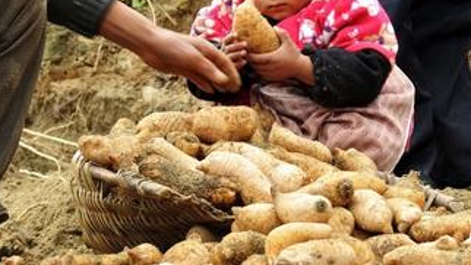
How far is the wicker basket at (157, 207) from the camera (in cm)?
272.3
